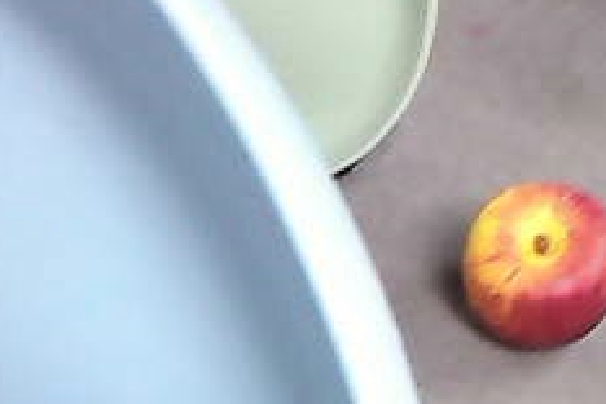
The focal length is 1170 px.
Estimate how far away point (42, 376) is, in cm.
16.1
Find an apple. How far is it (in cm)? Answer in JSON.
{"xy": [547, 249], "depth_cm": 50.3}
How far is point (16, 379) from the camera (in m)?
0.163
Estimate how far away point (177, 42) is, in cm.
11.5
